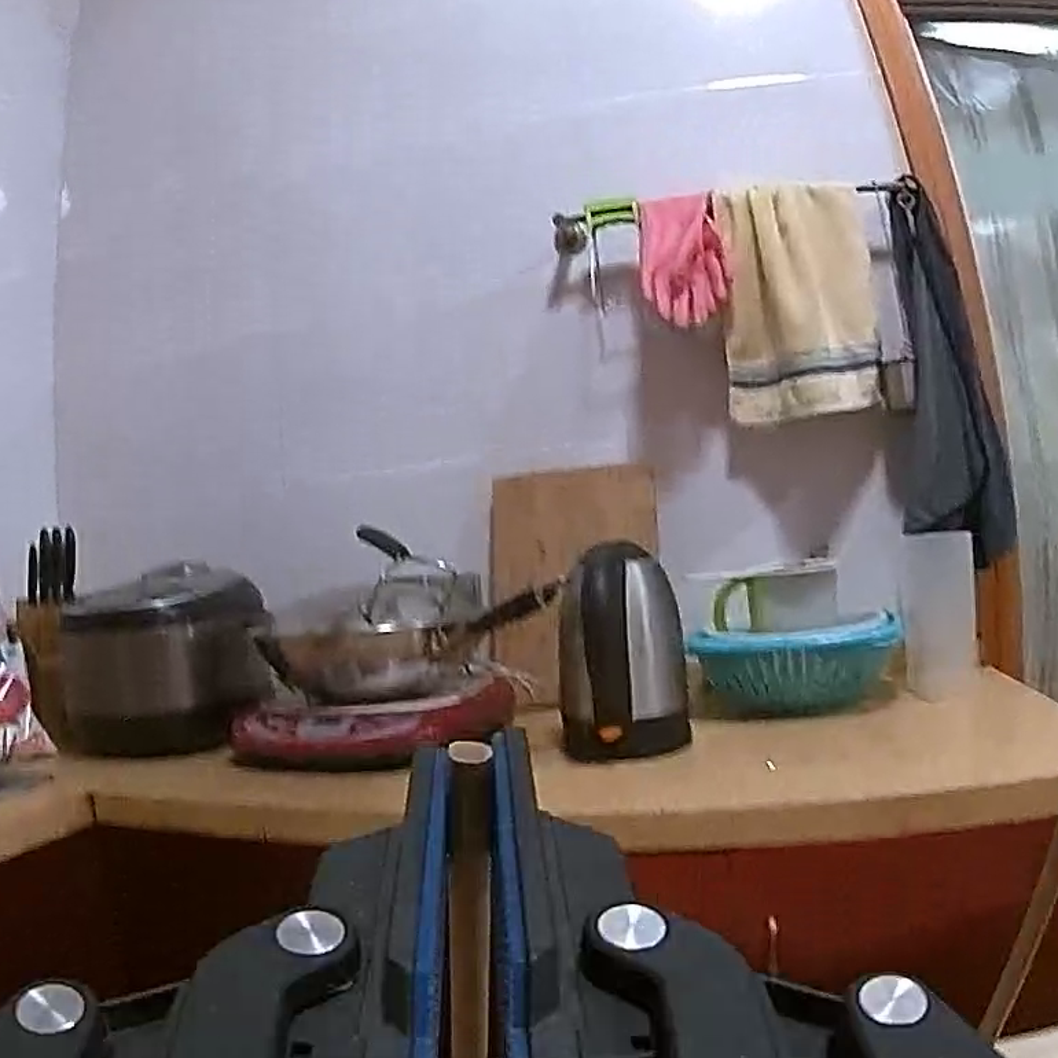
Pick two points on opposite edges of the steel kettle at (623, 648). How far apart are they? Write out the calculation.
True span ~ 13.6 cm
Edges: (560, 654), (682, 644)
Span in the image = sqrt((682 - 560)**2 + (654 - 644)**2) = 122 px
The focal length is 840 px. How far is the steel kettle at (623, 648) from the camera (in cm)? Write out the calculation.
Distance from the camera = focal length * true span / span in the image = 840 * 13.6 / 122 = 93.6 cm
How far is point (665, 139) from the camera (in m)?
1.241
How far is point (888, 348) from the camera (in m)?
1.093
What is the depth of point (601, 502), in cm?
125.8
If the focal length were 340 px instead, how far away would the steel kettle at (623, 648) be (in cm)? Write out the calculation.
Distance from the camera = focal length * true span / span in the image = 340 * 13.6 / 122 = 37.9 cm
